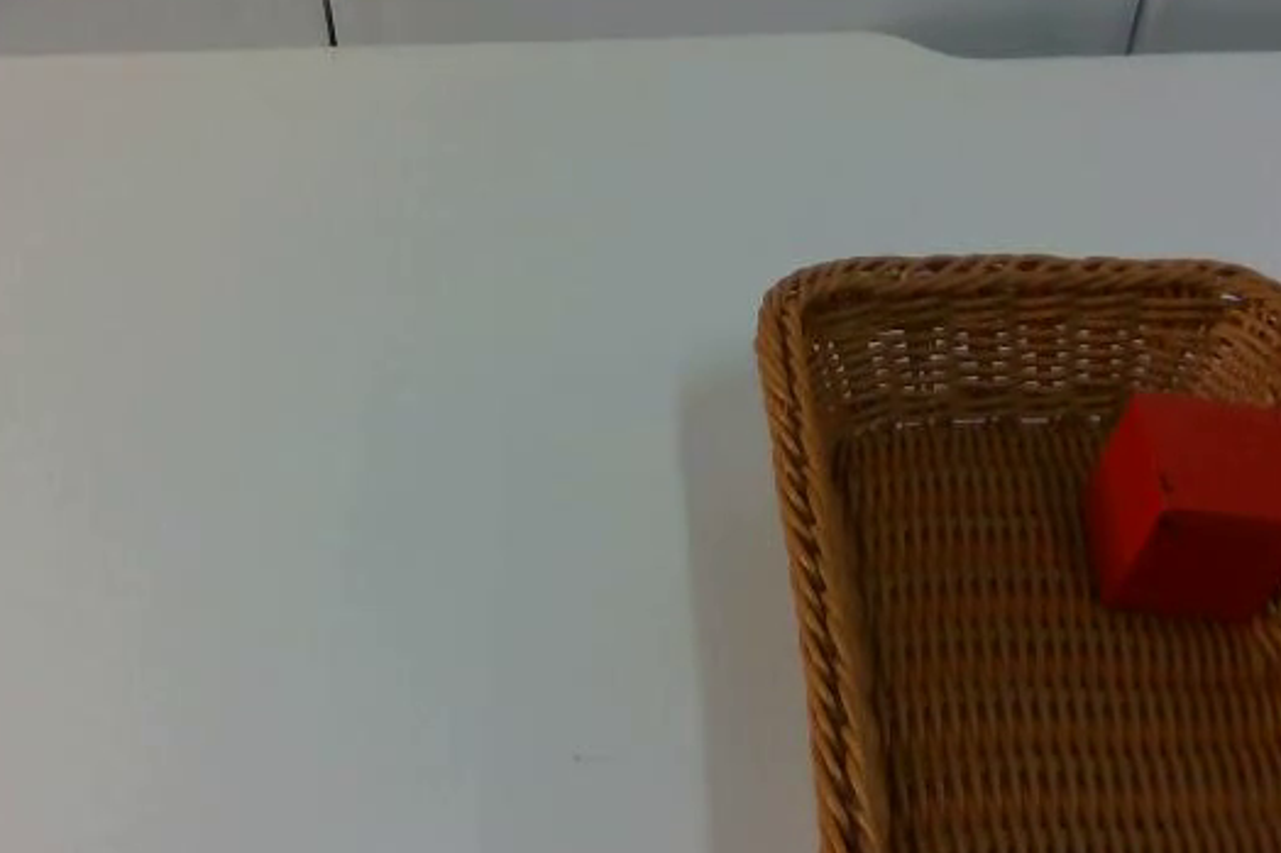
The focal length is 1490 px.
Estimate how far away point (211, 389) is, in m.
0.58
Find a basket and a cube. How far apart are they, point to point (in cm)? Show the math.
Basket: pixel (1059, 675), depth ~ 47.9 cm
Cube: pixel (1201, 504), depth ~ 45.6 cm
Difference across the image ~ 6.4 cm
Depth difference = 47.9 - 45.6 = 2.3 cm
Distance = sqrt(difference across the image**2 + depth difference**2) = sqrt(6.4**2 + 2.3**2) = 6.8 cm
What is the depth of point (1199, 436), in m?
0.47
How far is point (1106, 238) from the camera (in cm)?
64.7
